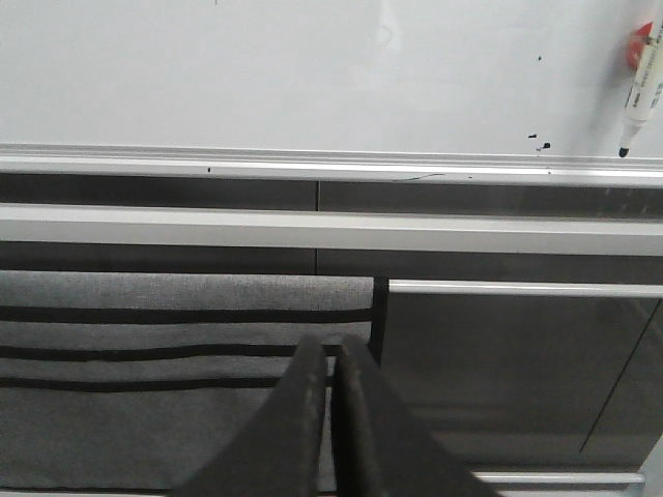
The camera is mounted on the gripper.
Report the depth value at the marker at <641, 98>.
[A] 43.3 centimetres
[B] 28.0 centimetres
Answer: B
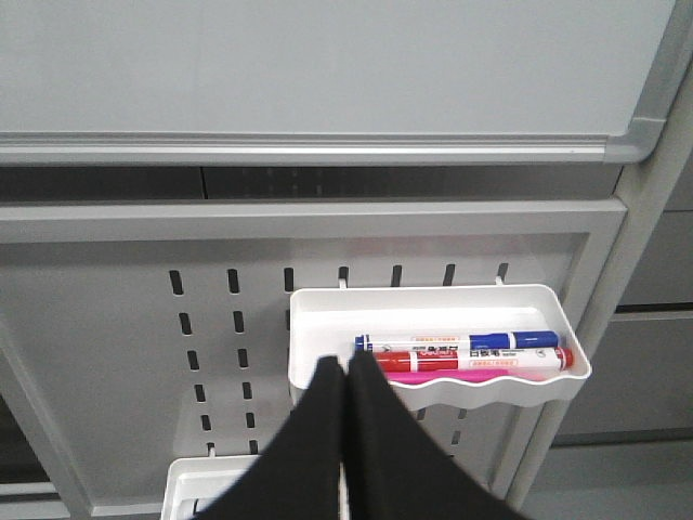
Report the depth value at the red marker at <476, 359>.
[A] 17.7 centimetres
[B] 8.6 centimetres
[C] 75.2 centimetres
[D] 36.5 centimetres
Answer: D
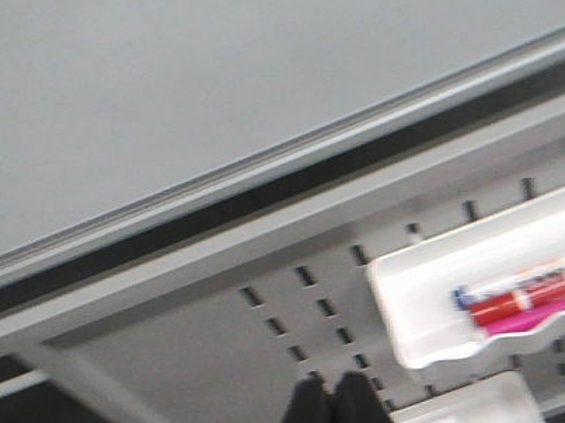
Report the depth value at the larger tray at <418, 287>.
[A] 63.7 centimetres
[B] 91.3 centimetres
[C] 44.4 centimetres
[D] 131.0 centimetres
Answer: C
